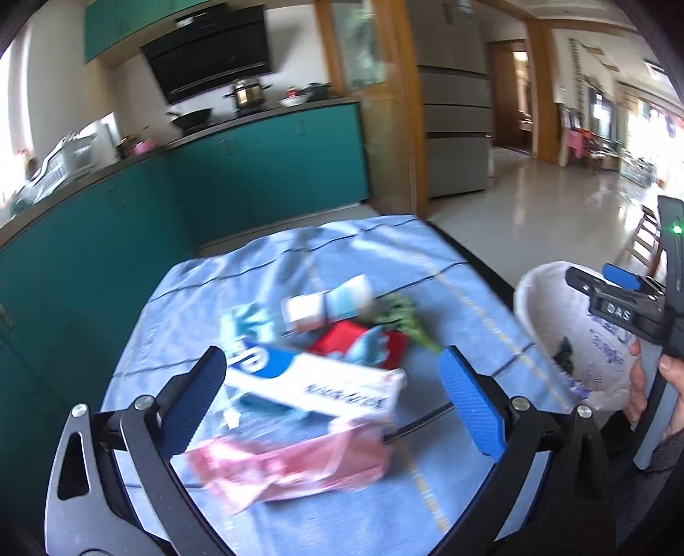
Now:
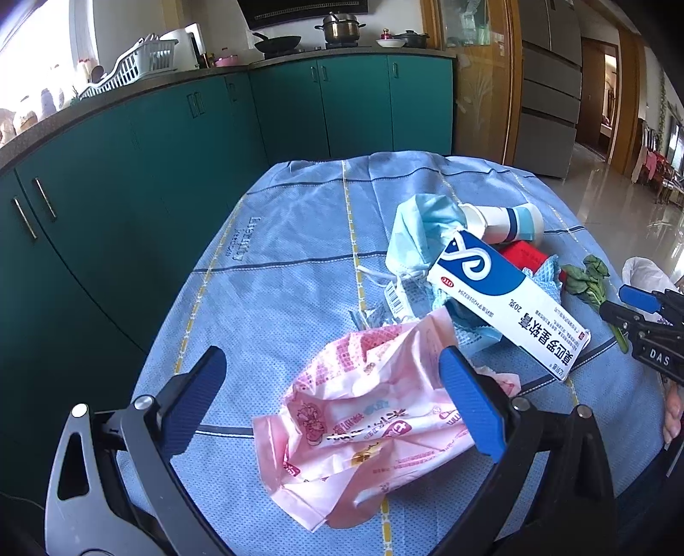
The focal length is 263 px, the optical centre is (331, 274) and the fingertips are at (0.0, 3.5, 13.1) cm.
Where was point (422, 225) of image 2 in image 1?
[238, 332]
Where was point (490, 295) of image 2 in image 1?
[270, 378]
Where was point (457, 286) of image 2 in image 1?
[244, 380]
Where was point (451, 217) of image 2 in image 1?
[262, 320]
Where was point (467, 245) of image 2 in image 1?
[248, 347]
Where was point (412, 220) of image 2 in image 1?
[229, 330]
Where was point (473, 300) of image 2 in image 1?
[259, 387]
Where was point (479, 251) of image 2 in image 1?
[255, 350]
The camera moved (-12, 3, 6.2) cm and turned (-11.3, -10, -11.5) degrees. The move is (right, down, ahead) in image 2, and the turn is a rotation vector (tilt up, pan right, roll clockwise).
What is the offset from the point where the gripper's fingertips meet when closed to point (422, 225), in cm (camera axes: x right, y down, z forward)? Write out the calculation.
Same point in image 1: (238, 332)
Lens distortion: too large to triangulate
Estimated depth ~ 19.2 cm
Right of the camera ~ 7.0 cm
Down from the camera ~ -3.8 cm
From the fingertips = (right, down, depth) - fingertips = (7.0, -3.8, 19.2) - (0.0, 3.5, 13.1) = (7.0, -7.3, 6.1) cm
Between the fingers? no
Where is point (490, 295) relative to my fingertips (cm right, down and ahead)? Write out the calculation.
Same point in image 1: (270, 378)
Lens distortion: too large to triangulate
Estimated depth ~ 13.7 cm
Right of the camera ~ 9.6 cm
Down from the camera ~ 1.3 cm
From the fingertips = (right, down, depth) - fingertips = (9.6, 1.3, 13.7) - (0.0, 3.5, 13.1) = (9.6, -2.2, 0.6) cm
Between the fingers? no
